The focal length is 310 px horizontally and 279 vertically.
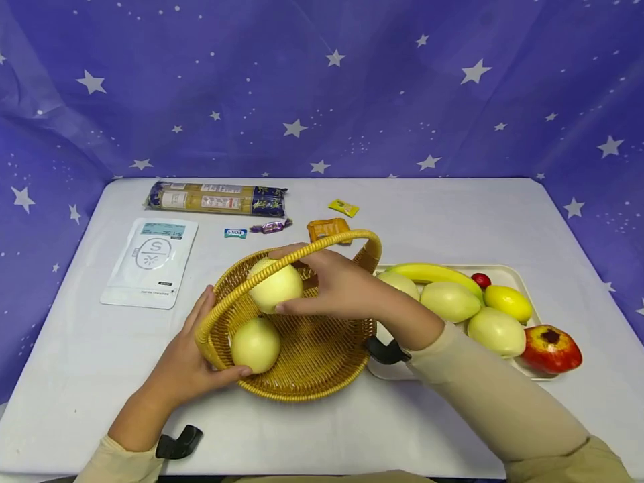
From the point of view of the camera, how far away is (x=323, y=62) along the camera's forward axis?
0.501 metres

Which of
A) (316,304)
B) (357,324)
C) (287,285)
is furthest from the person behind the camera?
(357,324)

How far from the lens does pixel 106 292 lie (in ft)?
1.710

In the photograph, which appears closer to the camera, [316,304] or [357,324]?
[316,304]

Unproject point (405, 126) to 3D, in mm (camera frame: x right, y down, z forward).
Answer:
(163, -253, 644)

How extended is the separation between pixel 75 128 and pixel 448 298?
0.724 meters

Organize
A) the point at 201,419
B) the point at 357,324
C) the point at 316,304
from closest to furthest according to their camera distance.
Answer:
the point at 316,304 < the point at 201,419 < the point at 357,324

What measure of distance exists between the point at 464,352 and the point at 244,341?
10.71 inches

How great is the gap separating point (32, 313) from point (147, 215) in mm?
269

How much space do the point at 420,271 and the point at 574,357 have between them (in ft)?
0.780

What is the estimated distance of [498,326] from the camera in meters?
0.505

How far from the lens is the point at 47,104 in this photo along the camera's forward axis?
1.530 feet

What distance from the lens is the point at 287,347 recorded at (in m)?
0.499

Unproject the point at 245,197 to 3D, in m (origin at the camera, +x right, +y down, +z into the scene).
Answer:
(-0.161, -0.104, 0.648)

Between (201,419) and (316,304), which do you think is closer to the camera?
(316,304)

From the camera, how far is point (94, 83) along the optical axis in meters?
0.469

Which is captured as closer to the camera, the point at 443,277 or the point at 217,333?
the point at 217,333

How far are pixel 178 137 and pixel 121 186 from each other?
0.196 m

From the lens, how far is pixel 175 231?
60.1 centimetres

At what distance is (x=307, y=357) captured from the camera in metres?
0.493

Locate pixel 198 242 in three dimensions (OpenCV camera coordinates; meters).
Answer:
(-0.245, 0.002, 0.600)

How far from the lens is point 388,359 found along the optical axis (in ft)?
1.345

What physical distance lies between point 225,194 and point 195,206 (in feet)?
0.221
